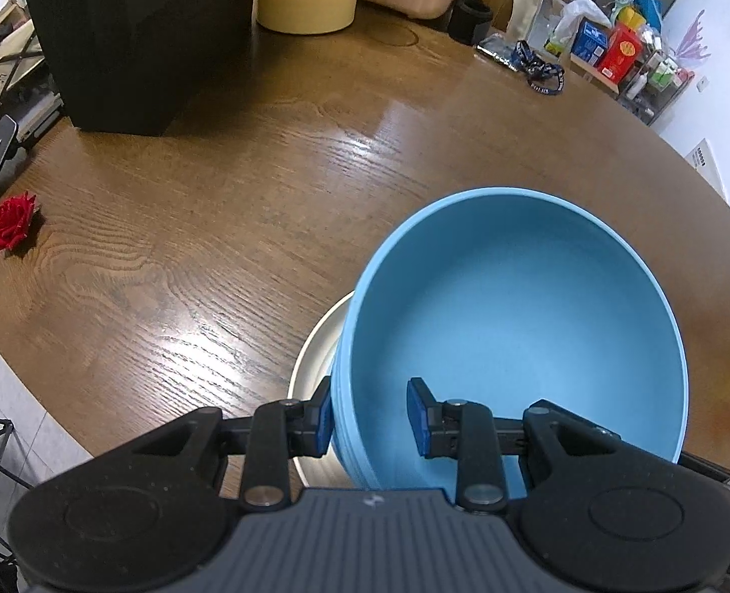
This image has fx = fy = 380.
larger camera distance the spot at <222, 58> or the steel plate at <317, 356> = spot at <222, 58>
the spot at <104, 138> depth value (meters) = 0.296
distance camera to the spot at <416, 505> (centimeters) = 5.7
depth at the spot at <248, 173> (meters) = 0.303
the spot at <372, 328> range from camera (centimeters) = 13.4
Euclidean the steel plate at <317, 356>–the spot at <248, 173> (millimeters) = 174
